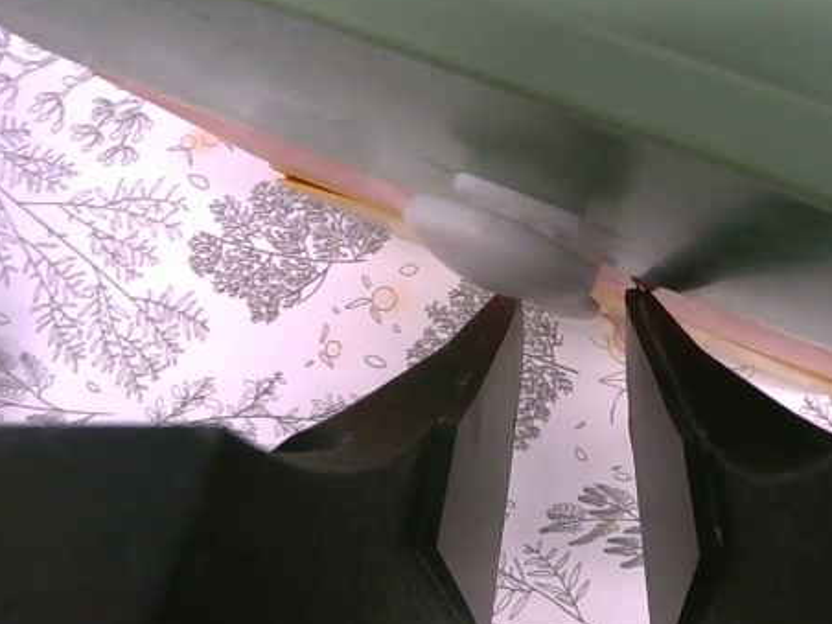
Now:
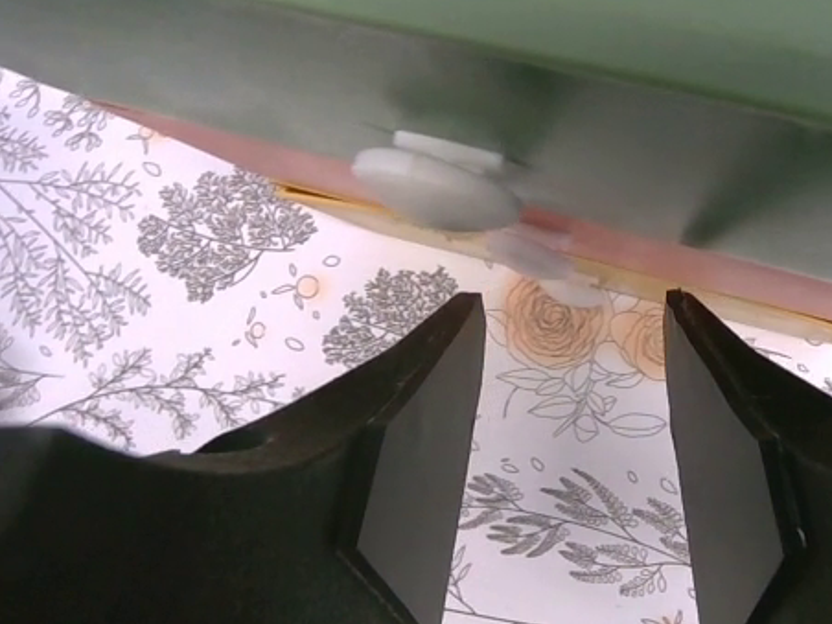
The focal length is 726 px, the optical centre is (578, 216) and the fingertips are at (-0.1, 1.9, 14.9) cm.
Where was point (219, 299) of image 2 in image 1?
[287, 318]
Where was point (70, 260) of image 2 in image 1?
[113, 286]
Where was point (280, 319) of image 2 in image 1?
[357, 335]
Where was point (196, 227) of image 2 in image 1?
[253, 242]
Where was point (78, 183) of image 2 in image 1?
[115, 201]
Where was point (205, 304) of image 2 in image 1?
[271, 324]
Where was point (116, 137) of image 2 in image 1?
[155, 149]
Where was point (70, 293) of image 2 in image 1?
[116, 322]
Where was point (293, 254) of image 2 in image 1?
[365, 265]
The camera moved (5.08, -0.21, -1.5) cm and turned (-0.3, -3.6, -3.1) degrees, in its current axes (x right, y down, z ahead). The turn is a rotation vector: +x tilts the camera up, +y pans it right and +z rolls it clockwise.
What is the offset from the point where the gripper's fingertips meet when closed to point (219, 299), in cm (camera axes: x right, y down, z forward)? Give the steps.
Match in image 1: (287, 318)
Lens distortion: small
Without the rotation = (287, 318) rotated by (0.3, 3.6, 3.1) degrees = (334, 298)
Parallax in x = 334 − 219 = 115 px
Pixels from centre = 334 − 578 = -244 px
Depth = (focal length × move right − pixels from centre × move ahead) ÷ parallax = (726 × 5.08 − (-244) × (-1.5)) ÷ 115 = (3688.08 − 366) ÷ 115 = 3322.08 ÷ 115 = 28.9 cm
Right of the camera = (x − centre x) × depth ÷ focal length = (219 − 578) × 28.9 ÷ 726 = -14.3 cm
Down from the camera = (y − centre y) × depth ÷ focal length = (299 − 216) × 28.9 ÷ 726 = 3.3 cm
Offset = (right, down, depth) − fingertips = (-14.3, 3.3, 28.9) − (-0.1, 1.9, 14.9) = (-14.2, 1.4, 14.0) cm
Is that point where the fingertips would close? no
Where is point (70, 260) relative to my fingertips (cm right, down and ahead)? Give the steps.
Match in image 1: (113, 286)
Lens distortion: small
Without the rotation = (113, 286) rotated by (0.3, 3.6, 3.1) degrees = (172, 257)
Parallax in x = 172 − 70 = 102 px
Pixels from centre = 172 − 578 = -406 px
Depth = (focal length × move right − pixels from centre × move ahead) ÷ parallax = (726 × 5.08 − (-406) × (-1.5)) ÷ 102 = (3688.08 − 609) ÷ 102 = 3079.08 ÷ 102 = 30.2 cm
Right of the camera ≈ -21.4 cm
Down from the camera ≈ 1.9 cm
Offset = (right, down, depth) − fingertips = (-21.4, 1.9, 30.2) − (-0.1, 1.9, 14.9) = (-21.3, 0.0, 15.3) cm
Is that point where the fingertips would close? no
